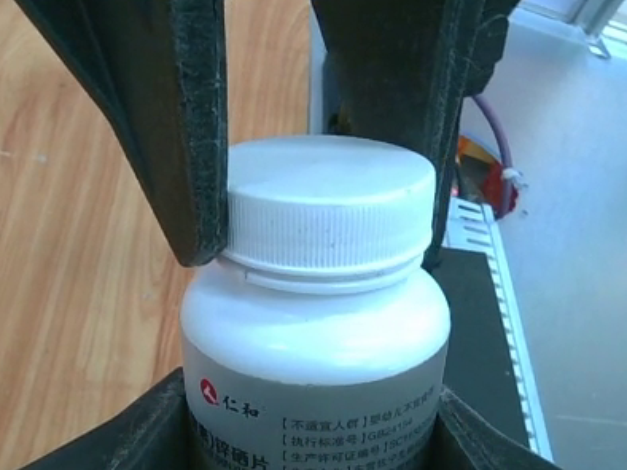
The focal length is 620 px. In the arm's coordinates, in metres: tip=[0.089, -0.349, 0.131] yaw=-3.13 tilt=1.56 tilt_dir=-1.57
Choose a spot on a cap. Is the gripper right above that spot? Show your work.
Cap: pixel (322, 204)
Spot straight below the gripper: (312, 390)
Gap right in the picture ≈ -0.016 m
Gap up in the picture ≈ -0.012 m (as if seen from straight overhead; perspective puts the point's pixel above the landing spot)
Picture right, in the arm's axes = (cos(yaw), sin(yaw)) = (cos(-3.13), sin(-3.13)) = (-1.000, -0.012)
Picture up, in the arm's axes = (-sin(yaw), cos(yaw)) = (0.012, -1.000)
Move = gap right × picture right + gap up × picture up = -0.016 × (-1.000, -0.012) + (-0.012) × (0.012, -1.000) = (0.016, 0.012) m
Goal = tip + move = (0.089, -0.349) + (0.016, 0.012) = (0.105, -0.337) m
Distance to move = √(0.016² + 0.012²) = 0.02000 m
Lined up (within 0.02 m)? 0.02000 ≥ 0.02, so no
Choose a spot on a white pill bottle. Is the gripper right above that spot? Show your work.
White pill bottle: pixel (317, 319)
Spot straight below the gripper: (312, 390)
Gap right in the picture ≈ -0.013 m
Gap up in the picture ≈ -0.021 m (as if seen from straight overhead; perspective puts the point's pixel above the landing spot)
Picture right, in the arm's axes = (cos(yaw), sin(yaw)) = (cos(-3.13), sin(-3.13)) = (-1.000, -0.012)
Picture up, in the arm's axes = (-sin(yaw), cos(yaw)) = (0.012, -1.000)
Move = gap right × picture right + gap up × picture up = -0.013 × (-1.000, -0.012) + (-0.021) × (0.012, -1.000) = (0.013, 0.021) m
Goal = tip + move = (0.089, -0.349) + (0.013, 0.021) = (0.102, -0.328) m
Distance to move = √(0.013² + 0.021²) = 0.025 m
Lined up (within 0.02 m)? 0.025 ≥ 0.02, so no
